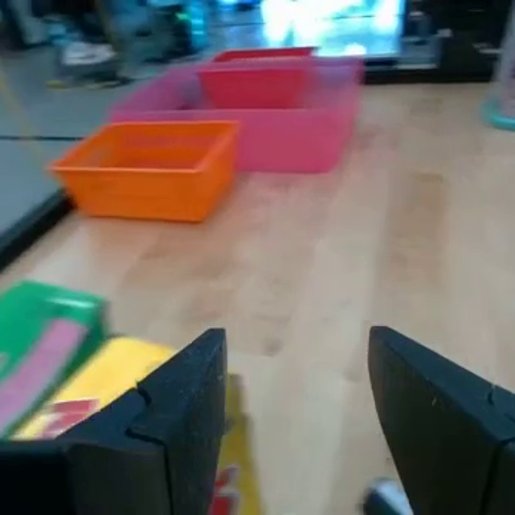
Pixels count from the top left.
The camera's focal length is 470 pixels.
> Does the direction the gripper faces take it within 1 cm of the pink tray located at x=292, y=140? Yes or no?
No.
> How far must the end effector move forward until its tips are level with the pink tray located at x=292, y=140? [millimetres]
367
